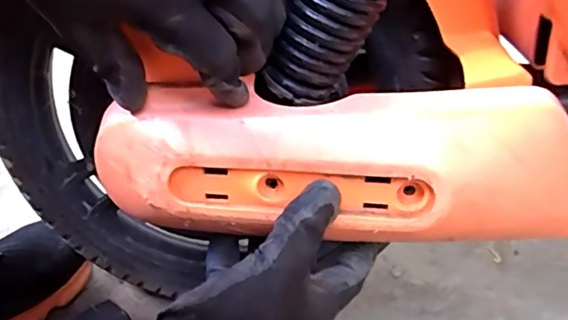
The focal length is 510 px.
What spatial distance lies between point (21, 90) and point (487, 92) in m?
0.35

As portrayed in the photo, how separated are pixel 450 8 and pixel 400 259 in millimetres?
332

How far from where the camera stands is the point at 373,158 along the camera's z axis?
0.29 m

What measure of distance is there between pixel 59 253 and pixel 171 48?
12.87 inches

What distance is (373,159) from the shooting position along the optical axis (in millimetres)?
287

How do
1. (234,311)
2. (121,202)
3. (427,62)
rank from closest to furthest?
(234,311) → (121,202) → (427,62)

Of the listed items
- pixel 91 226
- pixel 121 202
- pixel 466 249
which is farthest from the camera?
pixel 466 249

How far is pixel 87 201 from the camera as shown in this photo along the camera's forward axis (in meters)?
0.47

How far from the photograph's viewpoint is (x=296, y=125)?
0.965 feet

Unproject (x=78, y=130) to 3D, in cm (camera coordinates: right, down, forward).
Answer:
(-17.7, -2.6, 42.6)

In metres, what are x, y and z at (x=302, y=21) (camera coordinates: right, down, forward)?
(0.010, -0.075, 0.282)

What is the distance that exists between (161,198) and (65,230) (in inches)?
8.10

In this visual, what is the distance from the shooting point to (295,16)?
284 millimetres

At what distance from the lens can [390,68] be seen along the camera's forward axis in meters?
0.39

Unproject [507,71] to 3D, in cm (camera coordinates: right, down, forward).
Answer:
(12.9, -5.1, 31.0)

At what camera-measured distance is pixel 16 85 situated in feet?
1.32

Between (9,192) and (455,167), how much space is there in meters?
0.57

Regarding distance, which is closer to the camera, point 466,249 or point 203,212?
point 203,212

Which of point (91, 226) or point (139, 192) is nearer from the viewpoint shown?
point (139, 192)

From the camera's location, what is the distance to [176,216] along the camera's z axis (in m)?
0.31

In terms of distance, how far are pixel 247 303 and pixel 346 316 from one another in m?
0.29

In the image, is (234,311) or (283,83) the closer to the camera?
(234,311)

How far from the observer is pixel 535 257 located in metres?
0.60
